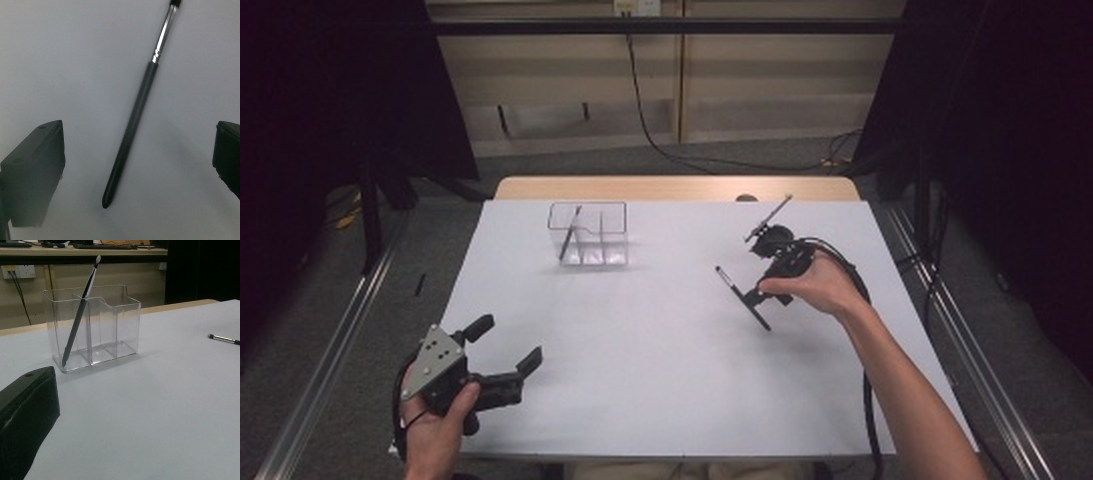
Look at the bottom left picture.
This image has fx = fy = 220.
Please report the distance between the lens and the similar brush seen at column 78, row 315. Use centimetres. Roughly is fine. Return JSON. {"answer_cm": 28}
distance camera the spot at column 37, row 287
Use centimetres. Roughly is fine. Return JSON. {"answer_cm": 143}
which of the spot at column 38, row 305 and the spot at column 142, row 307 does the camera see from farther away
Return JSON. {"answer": "spot at column 142, row 307"}
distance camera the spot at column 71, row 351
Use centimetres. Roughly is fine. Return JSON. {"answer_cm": 30}
